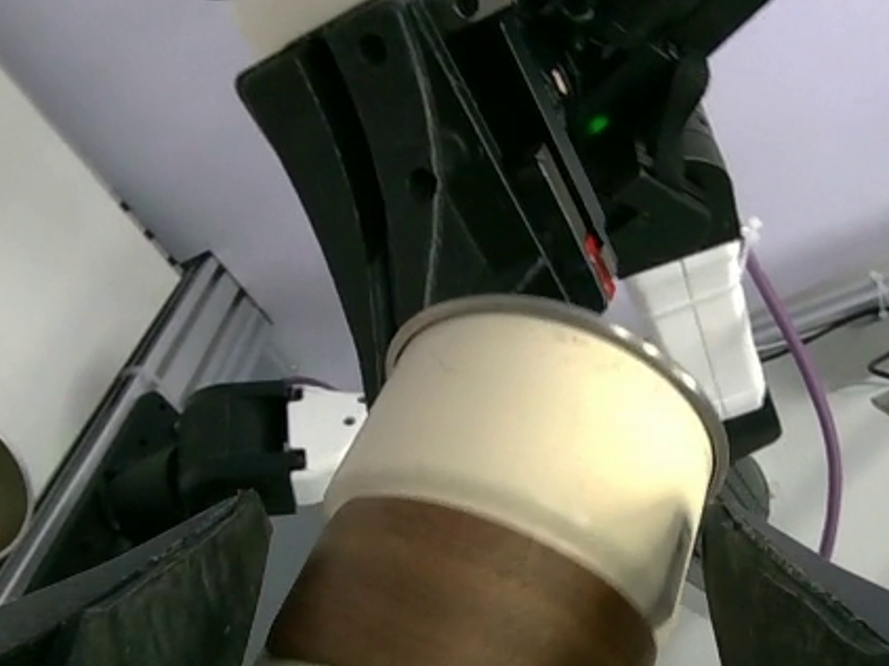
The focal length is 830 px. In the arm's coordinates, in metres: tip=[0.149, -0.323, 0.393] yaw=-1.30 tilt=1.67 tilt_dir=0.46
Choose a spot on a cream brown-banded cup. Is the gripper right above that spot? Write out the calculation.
Cream brown-banded cup: pixel (476, 620)
Spot straight below the gripper: left of the picture
Gap right in the picture ≈ -0.009 m (measured in the arm's xy plane; from this camera angle, the point appears right of the landing spot)
Gap up in the picture ≈ -0.032 m
Picture right, in the arm's axes = (cos(yaw), sin(yaw)) = (cos(-1.30), sin(-1.30)) = (0.267, -0.964)
Picture up, in the arm's axes = (-sin(yaw), cos(yaw)) = (0.964, 0.267)
Move = gap right · picture right + gap up · picture up = -0.009 · (0.267, -0.964) + (-0.032) · (0.964, 0.267) = (-0.033, 0.000) m
Goal = tip + move = (0.149, -0.323) + (-0.033, 0.000) = (0.116, -0.323) m
Length of the move = √((-0.033)² + 0.000²) = 0.033 m
Lined up (within 0.02 m)? 0.033 ≥ 0.02, so no
